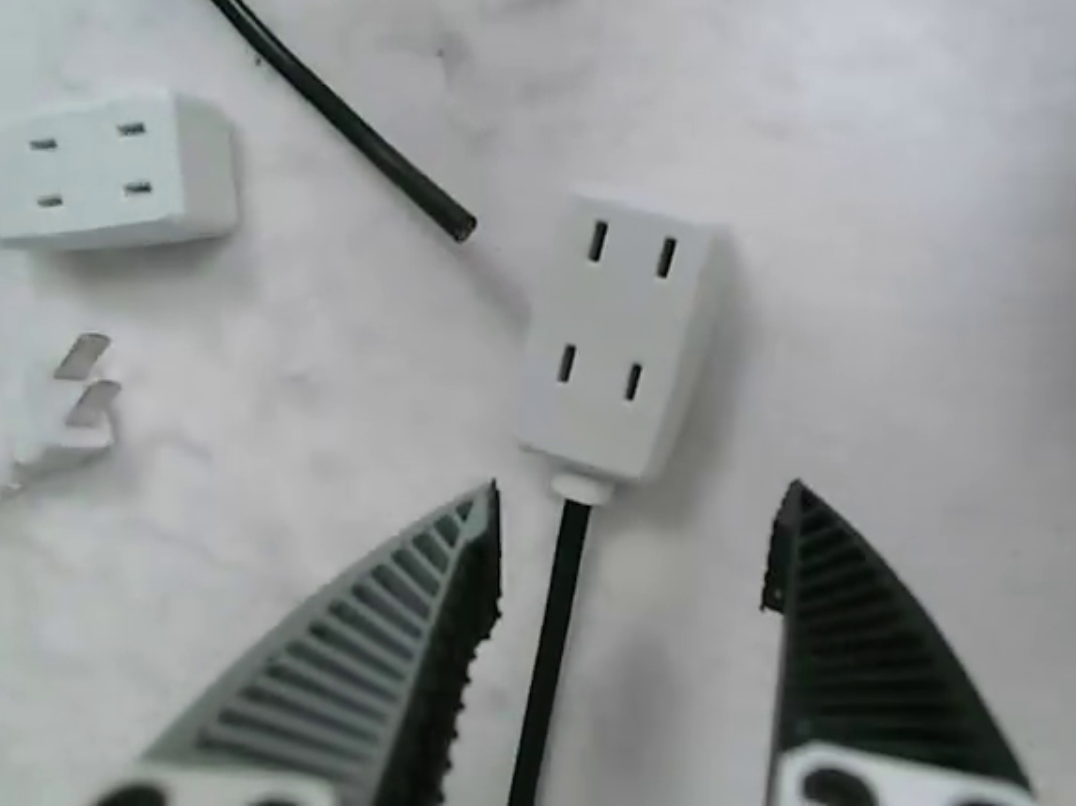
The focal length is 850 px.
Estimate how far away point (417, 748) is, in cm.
8.8
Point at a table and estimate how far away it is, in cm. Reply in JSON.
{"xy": [941, 130], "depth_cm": 13.1}
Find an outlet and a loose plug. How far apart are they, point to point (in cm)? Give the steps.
Outlet: pixel (622, 356), depth ≈ 14.3 cm
Loose plug: pixel (64, 408), depth ≈ 16.9 cm
Difference across the image ≈ 10.8 cm
Depth difference = 16.9 − 14.3 = 2.6 cm
Straight-line distance = √(difference across the image² + depth difference²) = √(10.8² + 2.6²) = 11.1 cm
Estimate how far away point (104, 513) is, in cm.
17.9
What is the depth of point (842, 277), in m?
0.137
